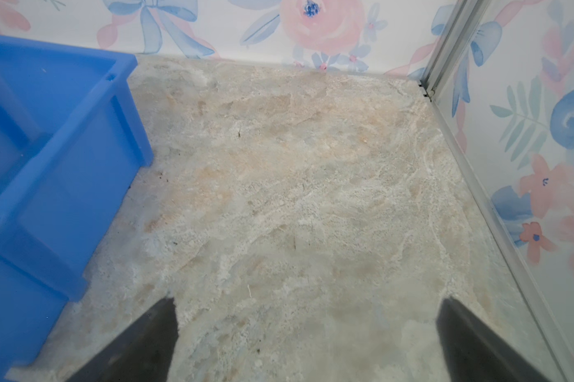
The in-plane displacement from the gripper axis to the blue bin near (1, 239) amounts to 18 centimetres left and 2 centimetres down.
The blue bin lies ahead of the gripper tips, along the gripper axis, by 6 centimetres.
